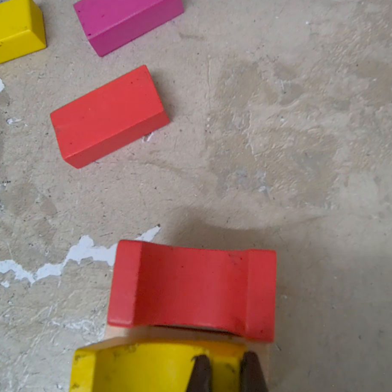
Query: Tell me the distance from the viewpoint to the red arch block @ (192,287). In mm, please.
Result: Roughly 116 mm.
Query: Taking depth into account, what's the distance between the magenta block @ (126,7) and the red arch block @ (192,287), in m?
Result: Roughly 0.159 m.
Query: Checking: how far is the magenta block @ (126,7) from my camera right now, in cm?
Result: Roughly 17.3 cm.
